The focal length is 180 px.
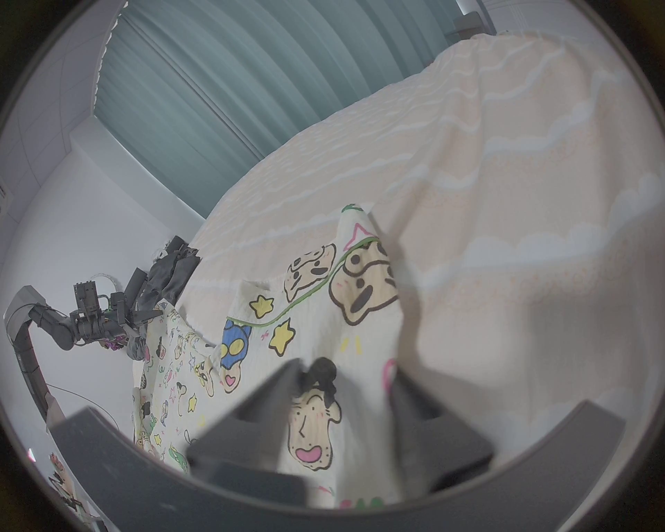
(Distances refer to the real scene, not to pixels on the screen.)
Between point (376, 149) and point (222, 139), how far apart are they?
1.713m

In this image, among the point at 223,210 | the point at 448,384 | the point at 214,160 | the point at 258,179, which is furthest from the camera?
the point at 214,160

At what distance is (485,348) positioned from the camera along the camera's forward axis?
0.181 ft

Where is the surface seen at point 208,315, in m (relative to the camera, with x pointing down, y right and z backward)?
(0.070, -0.178, -0.222)

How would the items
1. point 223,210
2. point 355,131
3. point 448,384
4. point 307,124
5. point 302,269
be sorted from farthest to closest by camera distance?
point 307,124, point 223,210, point 355,131, point 302,269, point 448,384

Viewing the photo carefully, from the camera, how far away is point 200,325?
0.223 metres

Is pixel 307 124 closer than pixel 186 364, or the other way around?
pixel 186 364

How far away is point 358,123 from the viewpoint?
1.148ft

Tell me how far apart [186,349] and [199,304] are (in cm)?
9.1

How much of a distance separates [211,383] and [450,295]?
0.637 ft

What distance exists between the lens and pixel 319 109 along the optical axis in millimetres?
972

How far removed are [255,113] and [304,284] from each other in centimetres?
157.1

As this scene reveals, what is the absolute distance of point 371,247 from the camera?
0.297 ft

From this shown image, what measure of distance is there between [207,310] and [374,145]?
33.9 centimetres

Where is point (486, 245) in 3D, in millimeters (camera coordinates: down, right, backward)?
(-10, 79, -74)

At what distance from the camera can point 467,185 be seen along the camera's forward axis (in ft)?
0.322

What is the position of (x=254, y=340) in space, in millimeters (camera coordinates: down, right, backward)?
(53, -55, -115)

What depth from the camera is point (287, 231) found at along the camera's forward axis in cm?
21.2

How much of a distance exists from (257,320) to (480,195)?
0.178 metres

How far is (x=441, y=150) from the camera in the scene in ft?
0.414

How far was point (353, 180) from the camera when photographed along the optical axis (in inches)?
7.58

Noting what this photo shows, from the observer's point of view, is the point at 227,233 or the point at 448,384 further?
the point at 227,233

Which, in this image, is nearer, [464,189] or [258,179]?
[464,189]
